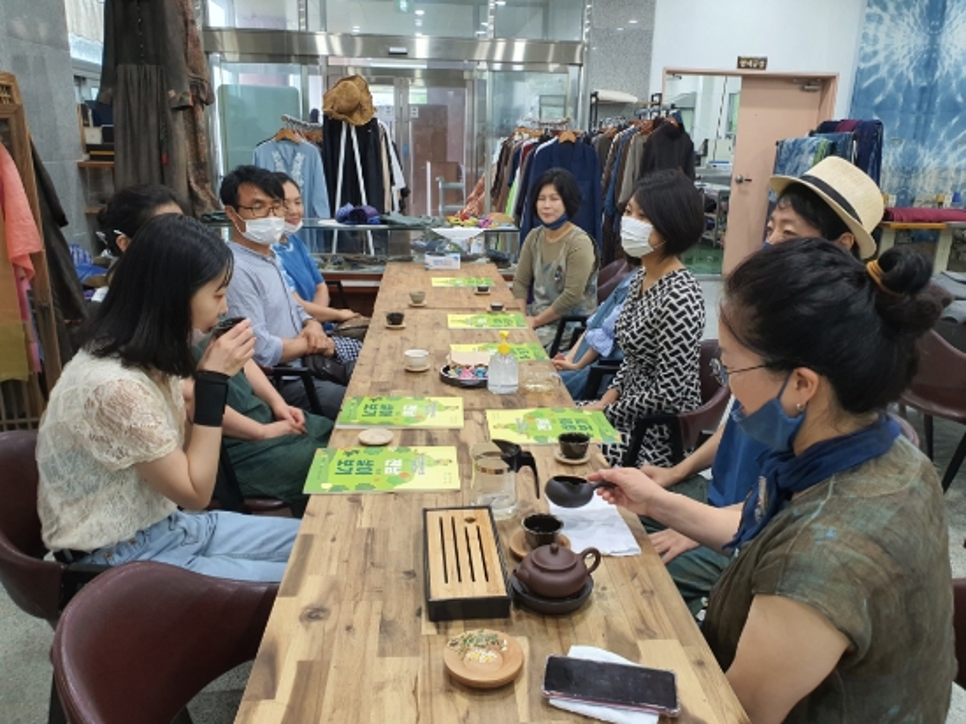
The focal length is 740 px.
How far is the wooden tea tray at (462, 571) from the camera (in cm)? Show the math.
Opposite edges: (467, 506), (467, 619)
True span: about 19.7 cm
Span in pixels = 619 - 506 = 113 px
Depth = focal length * true span / span in pixels = 740 * 19.7 / 113 = 129.0 cm
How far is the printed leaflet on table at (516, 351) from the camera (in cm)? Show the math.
Opposite edges: (450, 352), (546, 352)
True span: about 35.1 cm
Span in pixels = 546 - 450 = 96 px
Depth = focal length * true span / span in pixels = 740 * 35.1 / 96 = 270.6 cm
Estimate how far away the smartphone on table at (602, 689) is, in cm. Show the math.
Opposite edges: (544, 673), (677, 694)
True span: about 18.9 cm
Span in pixels = sqrt((677 - 544)^2 + (694 - 673)^2) = 135 px
Depth = focal length * true span / span in pixels = 740 * 18.9 / 135 = 103.6 cm
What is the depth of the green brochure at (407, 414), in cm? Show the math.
Opposite edges: (340, 411), (463, 411)
True span: about 34.4 cm
Span in pixels = 463 - 340 = 123 px
Depth = focal length * true span / span in pixels = 740 * 34.4 / 123 = 207.0 cm
